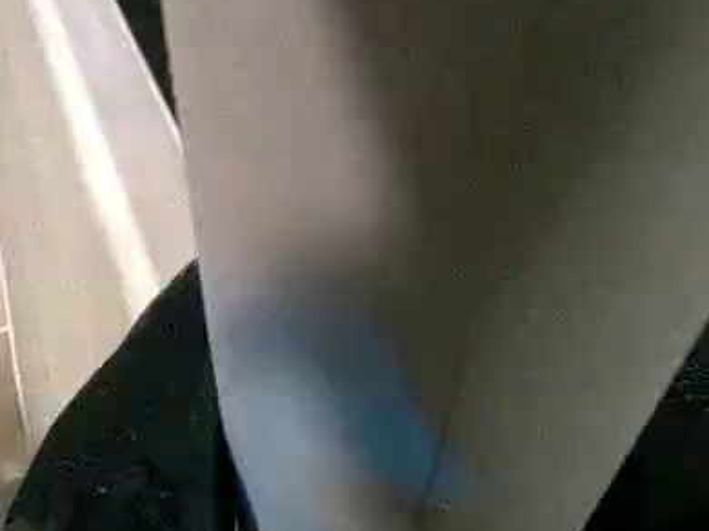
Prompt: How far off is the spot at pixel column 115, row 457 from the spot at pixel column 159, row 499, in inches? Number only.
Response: 0.2

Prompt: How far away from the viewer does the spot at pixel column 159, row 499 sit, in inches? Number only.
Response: 2.7

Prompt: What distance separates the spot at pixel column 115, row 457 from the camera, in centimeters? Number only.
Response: 6.9

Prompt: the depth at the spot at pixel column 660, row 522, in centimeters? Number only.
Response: 7.1

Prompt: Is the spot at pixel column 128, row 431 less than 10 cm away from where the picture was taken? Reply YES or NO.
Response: YES

